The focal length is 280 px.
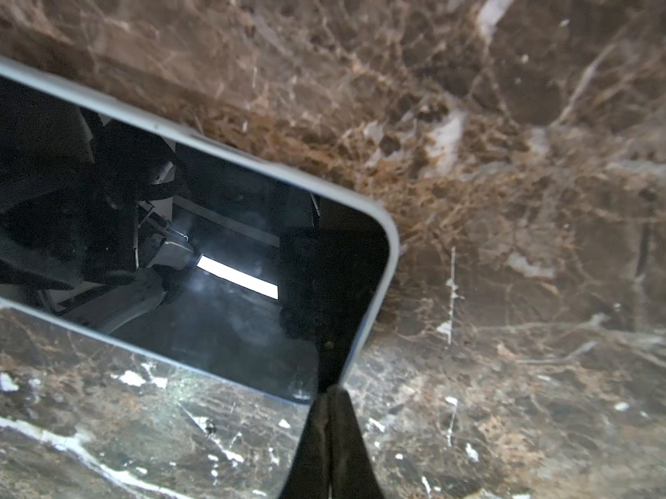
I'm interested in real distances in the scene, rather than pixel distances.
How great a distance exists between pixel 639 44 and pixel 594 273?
0.058 m

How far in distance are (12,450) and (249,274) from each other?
6.78 inches

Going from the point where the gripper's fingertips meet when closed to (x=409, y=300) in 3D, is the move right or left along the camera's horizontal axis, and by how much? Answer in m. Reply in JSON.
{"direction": "right", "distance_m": 0.028}

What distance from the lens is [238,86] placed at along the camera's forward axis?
0.078 m

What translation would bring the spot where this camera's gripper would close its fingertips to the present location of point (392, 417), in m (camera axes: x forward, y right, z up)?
(0.020, 0.026, -0.014)

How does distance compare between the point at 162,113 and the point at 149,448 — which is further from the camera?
the point at 149,448

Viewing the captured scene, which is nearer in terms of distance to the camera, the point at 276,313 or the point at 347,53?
the point at 347,53

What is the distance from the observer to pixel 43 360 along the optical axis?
0.393 ft

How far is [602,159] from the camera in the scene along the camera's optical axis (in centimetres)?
7.7

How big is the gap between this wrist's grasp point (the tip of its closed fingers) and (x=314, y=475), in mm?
34

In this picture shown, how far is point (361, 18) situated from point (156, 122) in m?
0.063

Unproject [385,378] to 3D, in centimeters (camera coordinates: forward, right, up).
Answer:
(10.8, 2.0, -4.6)

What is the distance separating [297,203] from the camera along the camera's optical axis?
0.276ft

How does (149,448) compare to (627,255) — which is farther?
(149,448)

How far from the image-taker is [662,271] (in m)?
0.086

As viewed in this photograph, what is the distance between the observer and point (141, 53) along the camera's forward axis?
0.077m

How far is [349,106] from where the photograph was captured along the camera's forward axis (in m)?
0.077

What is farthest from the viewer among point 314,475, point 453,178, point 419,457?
point 419,457

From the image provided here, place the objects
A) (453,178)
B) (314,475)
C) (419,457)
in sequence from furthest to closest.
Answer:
(419,457)
(453,178)
(314,475)

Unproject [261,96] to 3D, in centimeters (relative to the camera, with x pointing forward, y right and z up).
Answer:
(7.8, -2.0, 4.0)

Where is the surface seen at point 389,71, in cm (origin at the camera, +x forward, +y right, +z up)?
(7.4, 1.5, 4.4)

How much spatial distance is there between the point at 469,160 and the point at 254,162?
0.062m

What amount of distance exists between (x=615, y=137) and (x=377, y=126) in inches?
2.49

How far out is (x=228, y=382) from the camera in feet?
0.375

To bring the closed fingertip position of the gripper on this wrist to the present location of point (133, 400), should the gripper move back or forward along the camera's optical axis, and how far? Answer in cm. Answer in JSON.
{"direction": "forward", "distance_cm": 2.9}

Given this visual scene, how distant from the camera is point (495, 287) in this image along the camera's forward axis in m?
0.092
